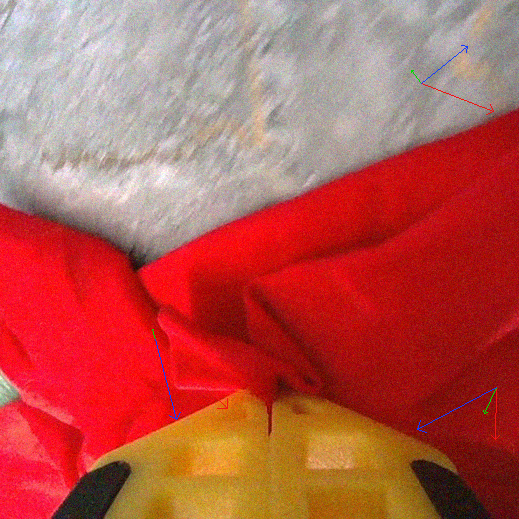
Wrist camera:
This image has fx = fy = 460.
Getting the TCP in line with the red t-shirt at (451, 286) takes 2.8 centimeters to the right and 3.5 centimeters up.
